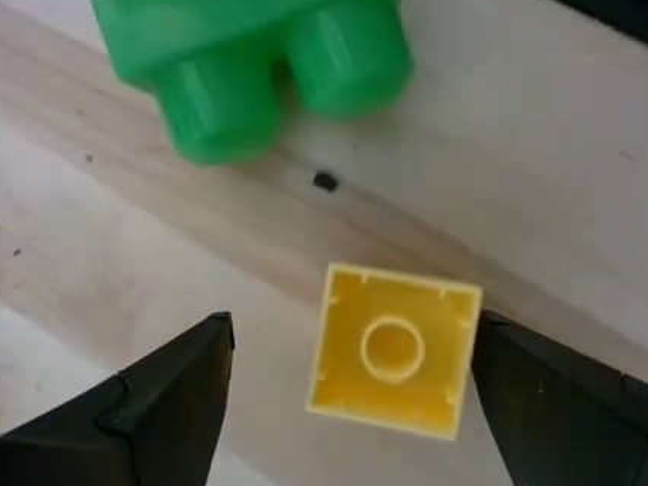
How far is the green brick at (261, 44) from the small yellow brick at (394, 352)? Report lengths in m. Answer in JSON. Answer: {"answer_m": 0.067}
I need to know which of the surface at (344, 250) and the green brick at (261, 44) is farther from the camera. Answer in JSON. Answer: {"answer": "surface at (344, 250)"}
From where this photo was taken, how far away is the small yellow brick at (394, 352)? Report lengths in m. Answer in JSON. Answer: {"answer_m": 0.099}
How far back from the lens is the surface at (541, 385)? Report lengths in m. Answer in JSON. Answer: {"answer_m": 0.078}
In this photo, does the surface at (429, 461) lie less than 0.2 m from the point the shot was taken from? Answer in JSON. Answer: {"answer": true}
